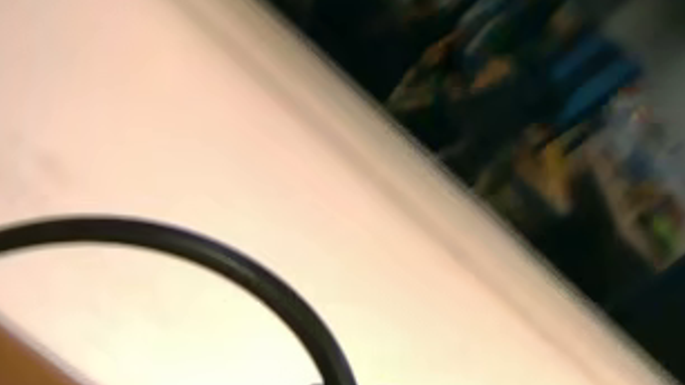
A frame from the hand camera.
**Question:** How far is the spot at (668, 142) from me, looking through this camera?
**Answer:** About 253.0 cm.

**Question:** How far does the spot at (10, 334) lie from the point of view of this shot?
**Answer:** Maybe 69.3 cm.

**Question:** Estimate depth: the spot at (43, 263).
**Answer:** Depth: 66.1 cm.

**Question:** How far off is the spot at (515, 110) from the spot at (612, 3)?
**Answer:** 50.1 cm

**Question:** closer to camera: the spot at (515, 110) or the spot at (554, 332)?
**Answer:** Closer: the spot at (554, 332)

